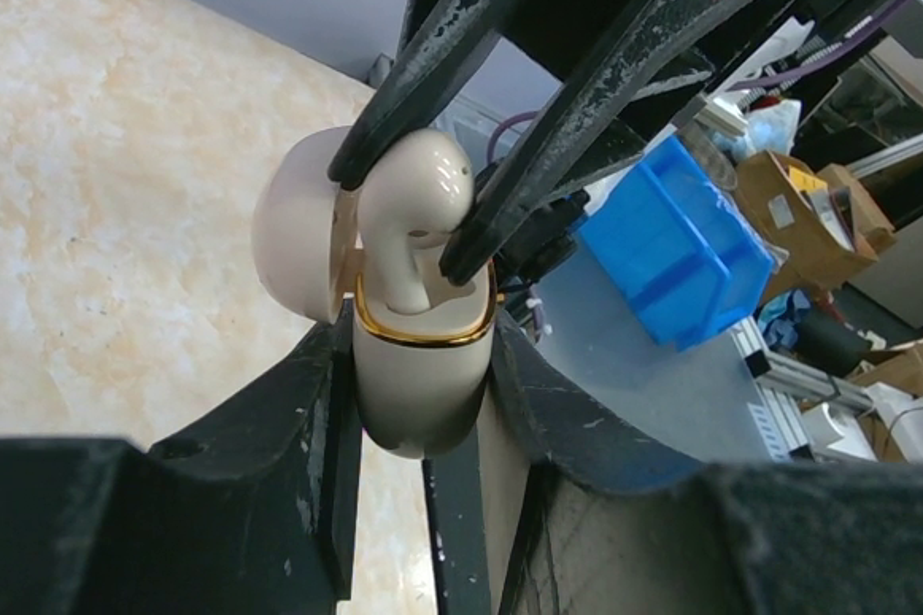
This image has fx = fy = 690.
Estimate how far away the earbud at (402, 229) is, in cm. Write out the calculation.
Actual size ≈ 2.3 cm
Edges: (381, 284), (441, 132)
Size in the image = √((441 − 381)² + (284 − 132)²) = 163 px
Depth = focal length × actual size ÷ size in the image = 690 × 2.3 ÷ 163 = 9.7 cm
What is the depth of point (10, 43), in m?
0.480
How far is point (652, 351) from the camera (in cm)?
73.2
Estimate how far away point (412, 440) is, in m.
0.106
